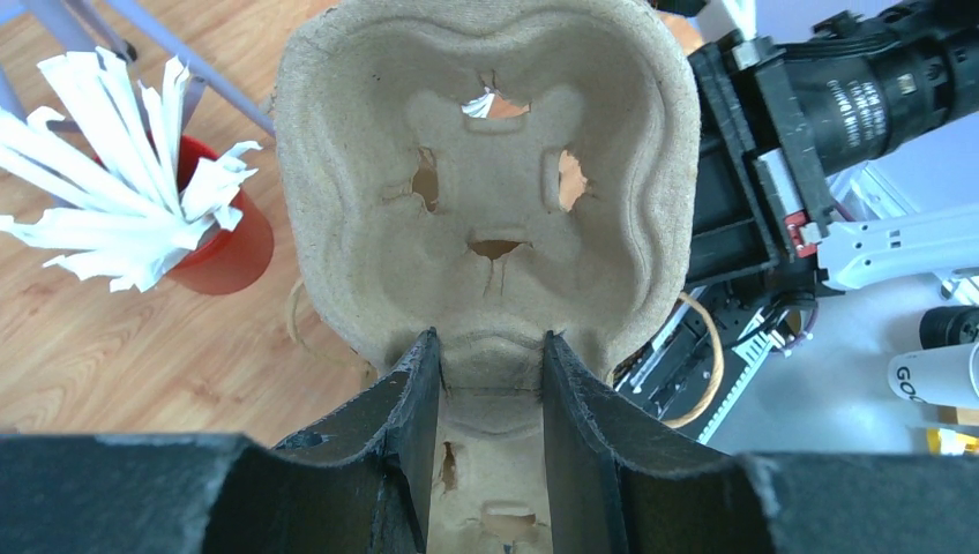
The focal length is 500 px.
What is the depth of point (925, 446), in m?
0.67
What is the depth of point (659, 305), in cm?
13.1
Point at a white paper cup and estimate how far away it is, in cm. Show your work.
Position in the image: (933, 377)
Edge pixels: (933, 349), (933, 403)
Size in the image = 403 - 349 = 54 px
True size ≈ 7.0 cm
Depth = focal length × true size / size in the image = 500 × 7.0 / 54 = 64.8 cm
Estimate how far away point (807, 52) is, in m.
0.21
